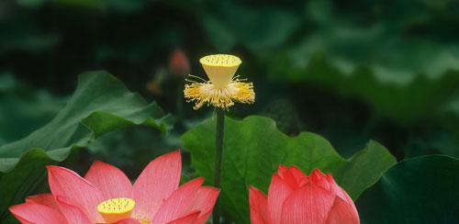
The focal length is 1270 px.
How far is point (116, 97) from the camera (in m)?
1.527
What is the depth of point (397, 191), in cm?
124.3
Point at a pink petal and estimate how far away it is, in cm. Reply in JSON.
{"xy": [156, 184], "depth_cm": 121.1}
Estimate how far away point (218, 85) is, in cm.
117.1
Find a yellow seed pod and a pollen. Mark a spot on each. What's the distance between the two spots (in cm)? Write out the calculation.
Yellow seed pod: pixel (220, 68), depth ≈ 116.3 cm
Pollen: pixel (219, 94), depth ≈ 116.6 cm
Offset across the image ≈ 2.4 cm
Depth offset = 116.6 - 116.3 = 0.3 cm
Total distance = √(offset across the image² + depth offset²) = √(2.4² + 0.3²) = 2.4 cm
